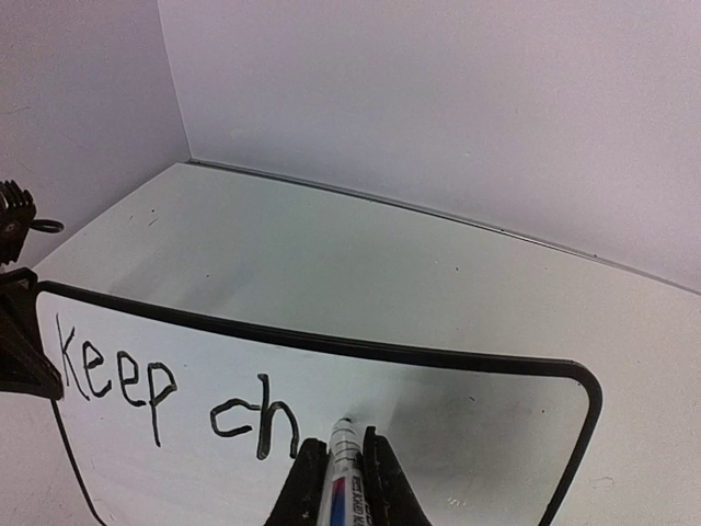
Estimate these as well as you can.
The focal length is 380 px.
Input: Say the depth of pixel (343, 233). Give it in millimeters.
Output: I'd estimate 529 millimeters.
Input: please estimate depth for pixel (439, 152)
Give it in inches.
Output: Roughly 20.7 inches from the viewpoint.
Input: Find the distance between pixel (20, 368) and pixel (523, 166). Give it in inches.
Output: Around 22.9 inches, point to point.
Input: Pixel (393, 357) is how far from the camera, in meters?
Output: Roughly 0.131 meters from the viewpoint.
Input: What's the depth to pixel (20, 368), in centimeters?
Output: Estimated at 17.6 centimeters.
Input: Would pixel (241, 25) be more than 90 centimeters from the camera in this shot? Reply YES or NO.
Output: NO
